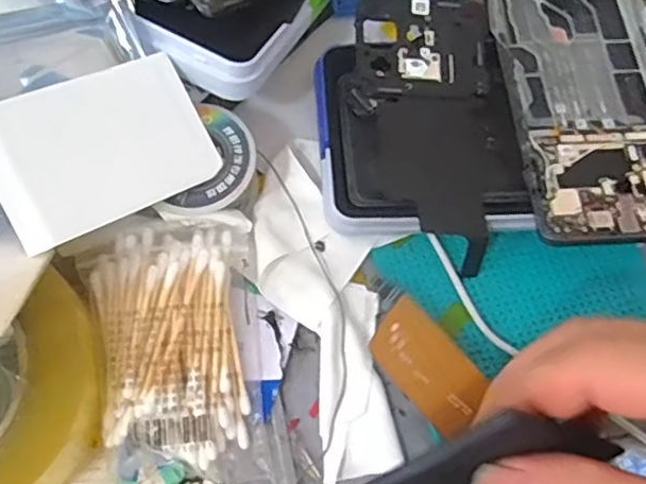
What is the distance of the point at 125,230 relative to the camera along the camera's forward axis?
0.266 m

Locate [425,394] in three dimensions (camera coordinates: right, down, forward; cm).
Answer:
(4.1, 6.2, 26.1)

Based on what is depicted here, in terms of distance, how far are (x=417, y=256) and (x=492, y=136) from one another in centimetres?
6.8

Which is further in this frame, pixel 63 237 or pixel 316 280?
pixel 316 280

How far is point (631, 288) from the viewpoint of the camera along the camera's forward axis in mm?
304

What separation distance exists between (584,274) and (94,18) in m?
0.246

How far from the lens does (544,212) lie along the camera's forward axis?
0.925ft

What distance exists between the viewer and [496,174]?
299 mm

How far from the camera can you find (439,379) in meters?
0.262

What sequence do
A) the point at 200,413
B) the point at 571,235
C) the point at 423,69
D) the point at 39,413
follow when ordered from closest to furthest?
1. the point at 39,413
2. the point at 200,413
3. the point at 571,235
4. the point at 423,69

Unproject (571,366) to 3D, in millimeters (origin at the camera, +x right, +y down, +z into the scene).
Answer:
(74, 38, 199)

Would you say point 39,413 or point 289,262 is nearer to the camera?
point 39,413

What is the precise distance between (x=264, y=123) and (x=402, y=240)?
0.295ft

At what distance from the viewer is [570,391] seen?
19.8cm

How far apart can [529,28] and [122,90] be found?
20.4 centimetres

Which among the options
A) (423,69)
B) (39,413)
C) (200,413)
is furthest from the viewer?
(423,69)

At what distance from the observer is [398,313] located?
27.3cm

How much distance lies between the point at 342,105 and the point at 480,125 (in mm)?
66

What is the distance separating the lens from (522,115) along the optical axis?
0.972ft

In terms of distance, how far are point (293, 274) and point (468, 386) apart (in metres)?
0.086

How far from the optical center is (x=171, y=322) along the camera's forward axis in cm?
25.4

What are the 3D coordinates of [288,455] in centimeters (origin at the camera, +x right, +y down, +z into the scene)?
(-1.5, 8.8, 26.0)
